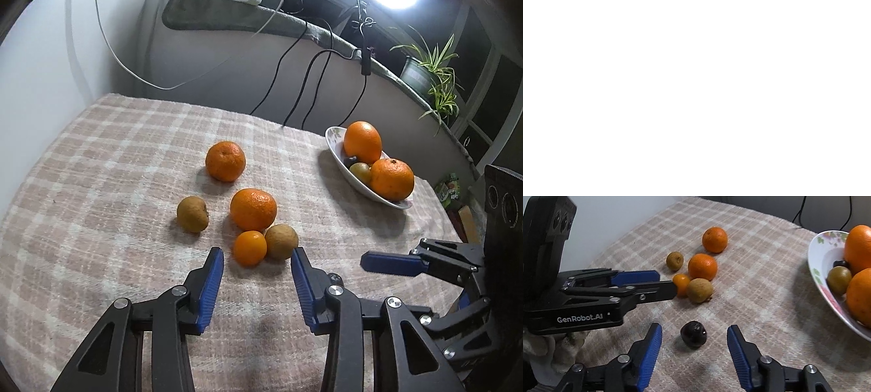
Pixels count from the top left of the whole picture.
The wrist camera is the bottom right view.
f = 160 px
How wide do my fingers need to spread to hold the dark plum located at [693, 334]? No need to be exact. Approx. 23 mm
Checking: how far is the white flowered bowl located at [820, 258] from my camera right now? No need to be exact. Approx. 155 mm
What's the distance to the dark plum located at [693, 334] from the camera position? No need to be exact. Approx. 139 mm
